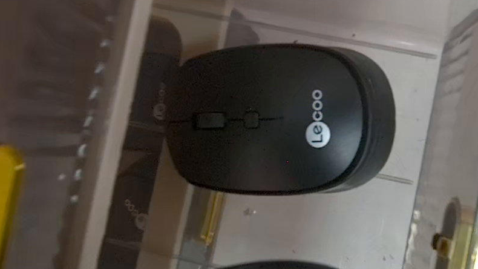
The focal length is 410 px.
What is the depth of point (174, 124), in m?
0.18
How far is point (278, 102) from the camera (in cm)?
16.3
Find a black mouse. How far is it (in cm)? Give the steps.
Position in the image: (279, 114)
Opposite edges: (169, 119), (394, 119)
Apparent size = 394 − 169 = 225 px
Real size ≈ 9.5 cm
Distance = focal length × real size ÷ apparent size = 410 × 9.5 ÷ 225 = 17.3 cm
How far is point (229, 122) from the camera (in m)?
0.17
